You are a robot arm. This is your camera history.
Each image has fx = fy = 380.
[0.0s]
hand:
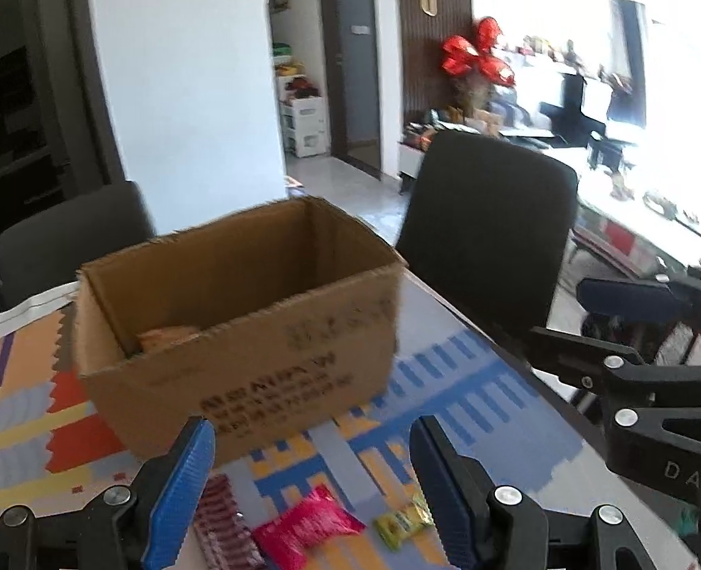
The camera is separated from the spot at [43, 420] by 11.9 in.
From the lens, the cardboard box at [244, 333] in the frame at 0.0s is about 8.6 in away.
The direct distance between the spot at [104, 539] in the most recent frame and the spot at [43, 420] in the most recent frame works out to 15.9 in.
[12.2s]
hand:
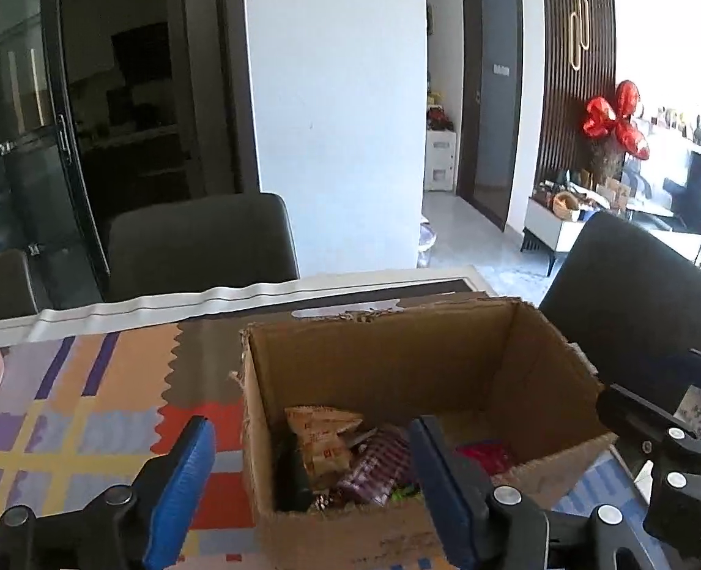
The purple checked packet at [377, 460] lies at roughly 11.5 in from the camera.
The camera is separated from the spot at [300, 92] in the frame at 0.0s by 132.3 in.
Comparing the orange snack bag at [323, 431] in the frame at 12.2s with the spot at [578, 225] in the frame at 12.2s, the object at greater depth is the spot at [578, 225] in the frame at 12.2s.
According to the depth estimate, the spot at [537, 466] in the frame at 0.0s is 11.0 in from the camera.
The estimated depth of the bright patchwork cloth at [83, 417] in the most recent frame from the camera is 13.7 in.
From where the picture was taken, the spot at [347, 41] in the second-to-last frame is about 120.2 in away.
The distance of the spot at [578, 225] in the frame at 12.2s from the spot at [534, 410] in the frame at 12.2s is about 86.7 in.
